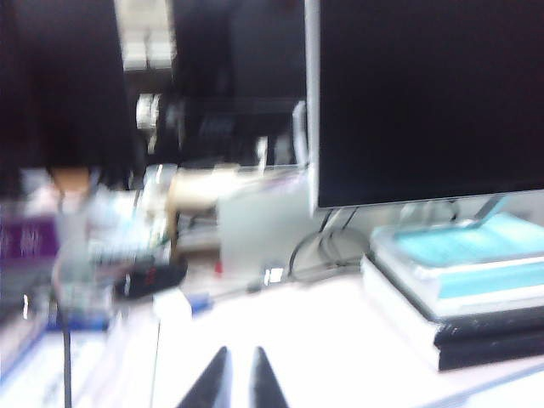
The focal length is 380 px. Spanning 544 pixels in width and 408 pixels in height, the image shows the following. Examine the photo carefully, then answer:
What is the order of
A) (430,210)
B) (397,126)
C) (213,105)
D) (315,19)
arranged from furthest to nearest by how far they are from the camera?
(213,105) > (430,210) > (397,126) > (315,19)

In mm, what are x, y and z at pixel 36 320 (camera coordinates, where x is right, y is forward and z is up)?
(-334, 535, -160)

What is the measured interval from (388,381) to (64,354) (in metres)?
0.366

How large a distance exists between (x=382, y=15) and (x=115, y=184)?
49.2 centimetres

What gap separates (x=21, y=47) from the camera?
0.565 metres

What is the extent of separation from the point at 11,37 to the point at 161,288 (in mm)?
427

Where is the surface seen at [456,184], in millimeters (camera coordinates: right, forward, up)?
(228, 498, 27)

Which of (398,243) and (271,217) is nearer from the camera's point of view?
(398,243)

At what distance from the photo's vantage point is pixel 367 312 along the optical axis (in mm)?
564

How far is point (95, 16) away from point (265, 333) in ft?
1.714

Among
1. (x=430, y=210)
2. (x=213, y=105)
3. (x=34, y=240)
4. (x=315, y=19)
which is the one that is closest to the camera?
(x=315, y=19)

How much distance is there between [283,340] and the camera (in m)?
0.501

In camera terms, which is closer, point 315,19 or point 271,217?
point 315,19

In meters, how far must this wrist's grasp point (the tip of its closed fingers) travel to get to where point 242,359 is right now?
0.404

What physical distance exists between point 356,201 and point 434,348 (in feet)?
0.635

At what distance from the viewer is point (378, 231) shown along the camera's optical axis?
23.80 inches

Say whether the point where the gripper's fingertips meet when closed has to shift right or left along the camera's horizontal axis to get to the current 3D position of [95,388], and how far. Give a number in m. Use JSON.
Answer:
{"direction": "left", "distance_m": 0.189}

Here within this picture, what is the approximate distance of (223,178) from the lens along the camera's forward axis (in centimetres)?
79.1

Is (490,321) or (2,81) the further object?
(2,81)

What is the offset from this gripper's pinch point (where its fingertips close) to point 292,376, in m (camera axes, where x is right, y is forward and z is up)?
(0.025, 0.347, -0.157)

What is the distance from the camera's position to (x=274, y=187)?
630 millimetres

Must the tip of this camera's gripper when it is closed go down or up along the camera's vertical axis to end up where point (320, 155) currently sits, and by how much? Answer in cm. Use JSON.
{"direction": "up", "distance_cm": 9.5}

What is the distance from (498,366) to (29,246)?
62.8 cm

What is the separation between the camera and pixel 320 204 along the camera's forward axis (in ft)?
1.518

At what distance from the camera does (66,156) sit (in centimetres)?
62.2

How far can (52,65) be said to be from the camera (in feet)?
1.907

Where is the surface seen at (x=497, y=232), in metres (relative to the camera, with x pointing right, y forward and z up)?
(0.336, 0.596, -0.042)
